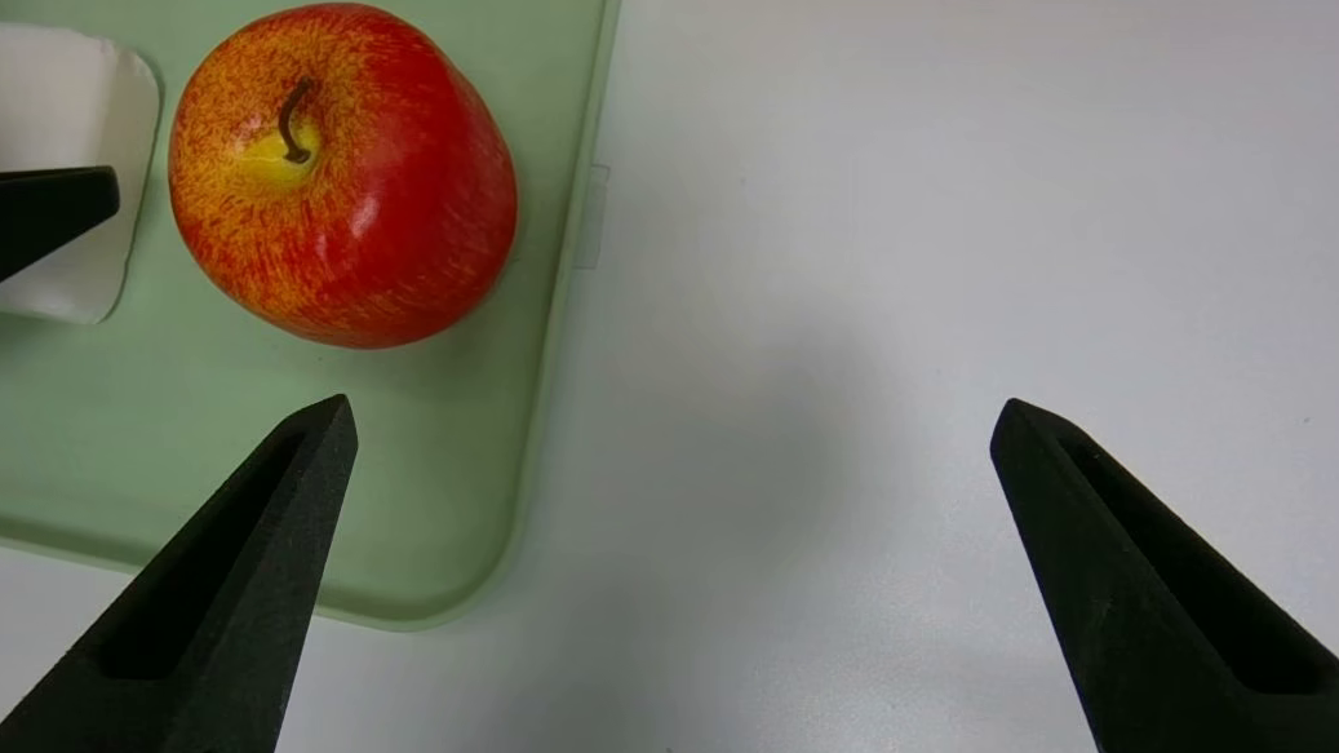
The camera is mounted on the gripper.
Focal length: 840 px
Q1. A person facing the same way as the camera: which side of the apple is the soap on for them, left or right?
A: left
B: right
A1. A

Q2. If a flashlight at the apple were aimed straight at the soap, which way across the photo would its beam point, right or left?
A: right
B: left
A2. B

